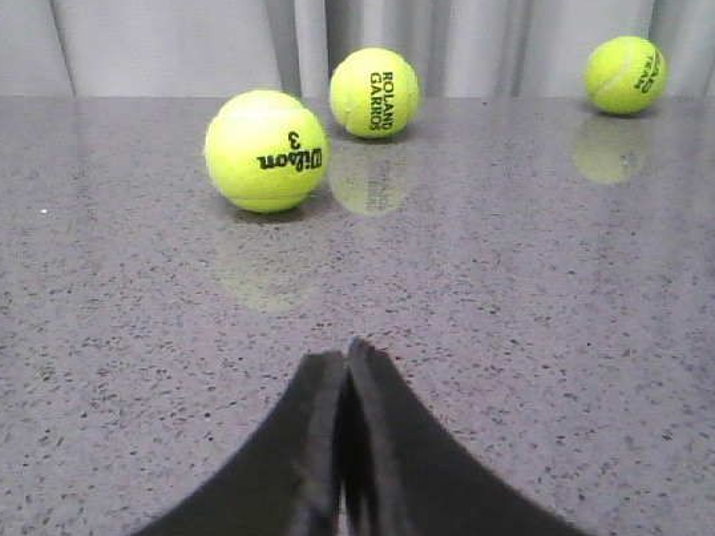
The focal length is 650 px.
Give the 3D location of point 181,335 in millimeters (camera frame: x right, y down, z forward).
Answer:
(-72, 28, 266)

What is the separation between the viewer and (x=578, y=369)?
251mm

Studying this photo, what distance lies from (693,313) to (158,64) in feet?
1.671

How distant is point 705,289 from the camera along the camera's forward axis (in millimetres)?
306

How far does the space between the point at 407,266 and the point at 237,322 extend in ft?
0.301

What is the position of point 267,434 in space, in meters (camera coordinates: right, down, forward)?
(-0.012, 0.022, 0.089)

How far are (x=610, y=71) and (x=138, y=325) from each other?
44.6 cm

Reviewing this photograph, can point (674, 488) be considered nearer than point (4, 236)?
Yes

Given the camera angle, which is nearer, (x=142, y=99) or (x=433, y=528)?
(x=433, y=528)

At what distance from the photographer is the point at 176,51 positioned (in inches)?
23.80

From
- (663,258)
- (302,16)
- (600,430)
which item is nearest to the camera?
(600,430)

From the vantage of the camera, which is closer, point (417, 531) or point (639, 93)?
point (417, 531)

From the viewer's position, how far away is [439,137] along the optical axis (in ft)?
1.685

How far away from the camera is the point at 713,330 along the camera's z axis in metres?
0.276

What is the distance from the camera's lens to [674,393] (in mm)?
240

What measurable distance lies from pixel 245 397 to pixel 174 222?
6.36 inches

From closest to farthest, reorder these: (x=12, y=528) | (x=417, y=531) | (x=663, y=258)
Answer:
(x=417, y=531)
(x=12, y=528)
(x=663, y=258)

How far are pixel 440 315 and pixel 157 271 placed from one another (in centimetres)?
13.7

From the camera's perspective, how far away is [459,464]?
0.080m

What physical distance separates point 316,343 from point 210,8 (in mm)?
437

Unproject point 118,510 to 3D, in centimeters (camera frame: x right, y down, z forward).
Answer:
(-6.8, 6.9, 18.9)

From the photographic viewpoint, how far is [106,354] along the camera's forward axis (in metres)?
0.254

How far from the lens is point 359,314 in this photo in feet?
0.925
